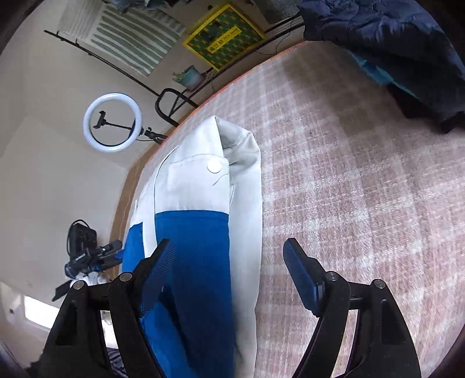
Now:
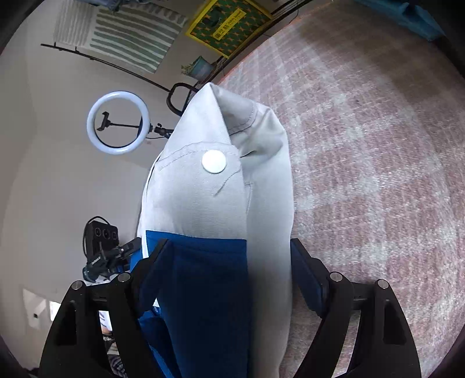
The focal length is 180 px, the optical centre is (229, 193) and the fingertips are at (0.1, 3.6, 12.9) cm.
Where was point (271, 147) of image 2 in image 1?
[249, 160]
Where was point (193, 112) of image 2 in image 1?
[201, 134]
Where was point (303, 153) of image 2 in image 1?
[270, 166]
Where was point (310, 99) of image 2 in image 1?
[280, 128]
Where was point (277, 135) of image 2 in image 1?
[253, 152]
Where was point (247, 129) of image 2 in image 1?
[233, 146]
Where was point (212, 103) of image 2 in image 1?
[215, 129]
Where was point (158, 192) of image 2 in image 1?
[172, 183]
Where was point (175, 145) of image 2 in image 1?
[187, 154]
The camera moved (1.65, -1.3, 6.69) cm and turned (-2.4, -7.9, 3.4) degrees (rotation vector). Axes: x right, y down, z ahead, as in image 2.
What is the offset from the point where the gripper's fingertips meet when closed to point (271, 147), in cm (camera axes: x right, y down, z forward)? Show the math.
Match in image 1: (249, 160)
Lens distortion: small
With the camera's turn undone = (249, 160) rotated by (2.4, 7.9, -3.4) degrees = (273, 149)
Disparity in x = 273 − 271 = 2 px, too small to triangulate
Depth by eye ≈ 14.1 cm
Right of the camera ≈ 3.5 cm
Down from the camera ≈ -3.7 cm
Offset = (right, down, depth) − fingertips = (3.5, -3.7, 14.1) − (0.1, 3.6, 12.9) = (3.4, -7.3, 1.2) cm
Is that point where the fingertips would close? no
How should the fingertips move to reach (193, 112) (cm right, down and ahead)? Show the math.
Match in image 1: (201, 134)
Lens distortion: small
With the camera's turn undone = (201, 134) rotated by (2.4, 7.9, -3.4) degrees = (222, 127)
Disparity in x = 222 − 193 = 29 px
Pixels from centre = 222 − 229 = -7 px
Depth = (focal length × move right − pixels from centre × move ahead) ÷ disparity = (180 × 1.65 − (-7) × 6.69) ÷ 29 = (297 − (-46.83)) ÷ 29 = 343.83 ÷ 29 = 11.9 cm
Right of the camera ≈ -2.6 cm
Down from the camera ≈ -5.8 cm
Offset = (right, down, depth) − fingertips = (-2.6, -5.8, 11.9) − (0.1, 3.6, 12.9) = (-2.7, -9.4, -1.0) cm
Is that point where the fingertips would close? no
